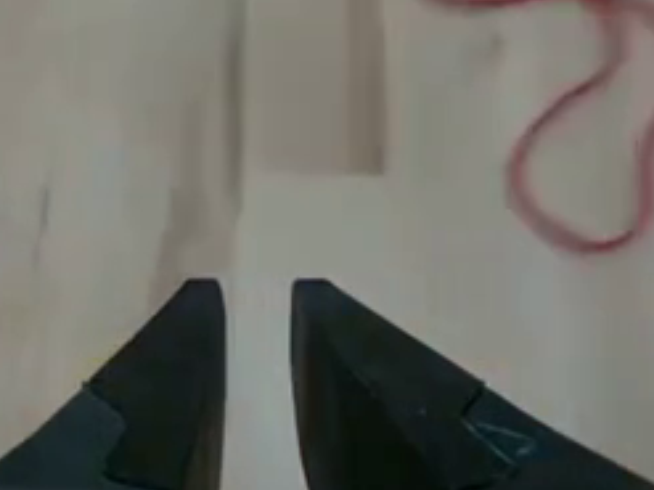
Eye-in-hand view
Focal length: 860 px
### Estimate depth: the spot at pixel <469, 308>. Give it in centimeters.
25.1 centimeters

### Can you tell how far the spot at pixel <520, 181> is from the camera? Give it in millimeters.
264 millimeters

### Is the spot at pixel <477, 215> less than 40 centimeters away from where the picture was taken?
yes

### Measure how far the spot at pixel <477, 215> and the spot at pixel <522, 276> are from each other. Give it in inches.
0.8 inches

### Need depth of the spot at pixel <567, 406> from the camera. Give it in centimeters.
24.8 centimeters

